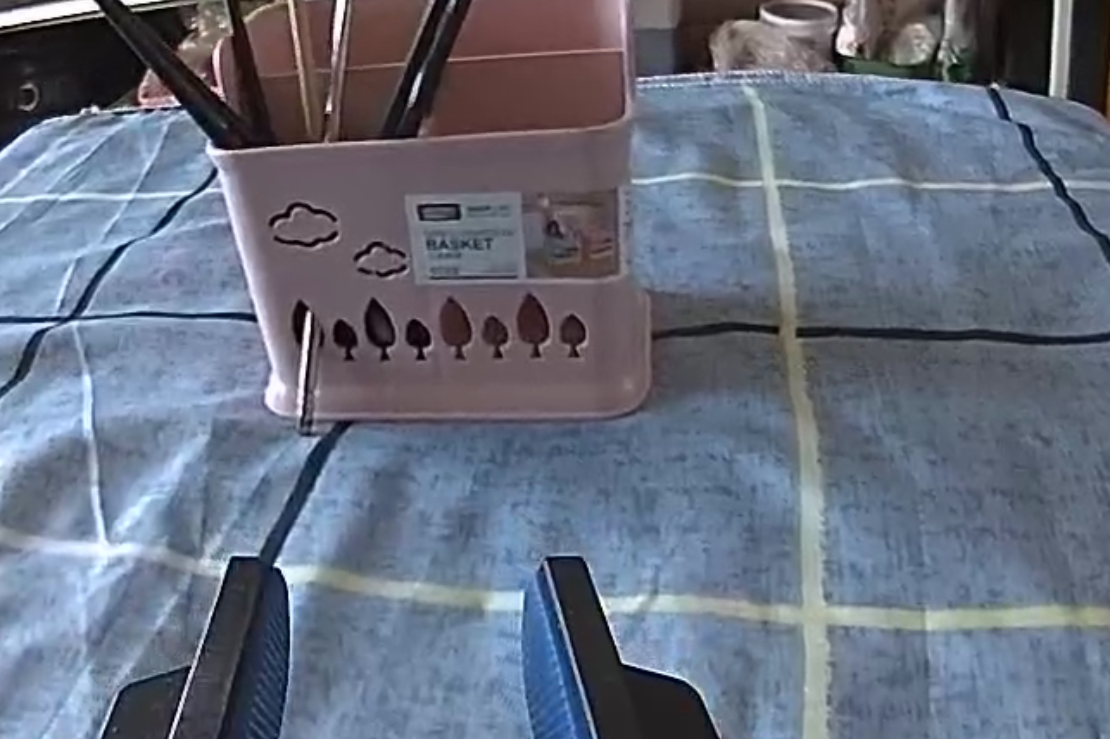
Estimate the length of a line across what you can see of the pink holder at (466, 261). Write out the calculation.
Actual size ~ 13.9 cm
Edge pixels: (230, 215), (629, 193)
Size in pixels = sqrt((629 - 230)**2 + (215 - 193)**2) = 400 px
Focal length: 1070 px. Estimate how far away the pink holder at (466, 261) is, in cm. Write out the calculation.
Distance from the camera = focal length * actual size / size in pixels = 1070 * 13.9 / 400 = 37.2 cm
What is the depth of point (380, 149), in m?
0.35
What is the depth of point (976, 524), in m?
0.29
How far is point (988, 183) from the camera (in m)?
0.50
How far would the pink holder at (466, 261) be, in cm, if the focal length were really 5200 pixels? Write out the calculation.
Distance from the camera = focal length * actual size / size in pixels = 5200 * 13.9 / 400 = 180.7 cm
